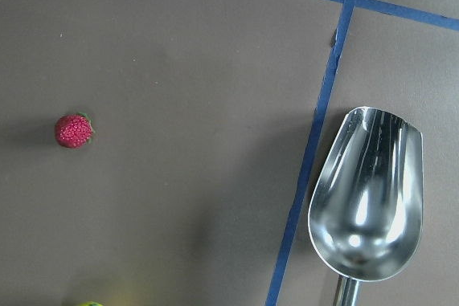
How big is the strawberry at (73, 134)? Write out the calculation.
Actual size ≈ 3.1 cm
Opposite edges: (69, 115), (77, 147)
Size in the image = √((77 − 69)² + (147 − 115)²) = 33 px
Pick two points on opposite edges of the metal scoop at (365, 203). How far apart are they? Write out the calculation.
Actual size ≈ 15.3 cm
Opposite edges: (365, 107), (365, 280)
Size in the image = 280 − 107 = 173 px
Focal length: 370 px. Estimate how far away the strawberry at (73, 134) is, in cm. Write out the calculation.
Depth = focal length × actual size / size in the image = 370 × 3.1 / 33 = 34.8 cm
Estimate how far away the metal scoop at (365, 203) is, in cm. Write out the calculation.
Depth = focal length × actual size / size in the image = 370 × 15.3 / 173 = 32.7 cm
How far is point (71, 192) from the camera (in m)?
0.368
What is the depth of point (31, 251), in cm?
37.2
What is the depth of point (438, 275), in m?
0.364
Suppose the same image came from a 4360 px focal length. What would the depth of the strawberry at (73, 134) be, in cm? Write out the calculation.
Depth = focal length × actual size / size in the image = 4360 × 3.1 / 33 = 409.6 cm
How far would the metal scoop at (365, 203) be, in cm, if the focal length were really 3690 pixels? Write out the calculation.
Depth = focal length × actual size / size in the image = 3690 × 15.3 / 173 = 326.3 cm
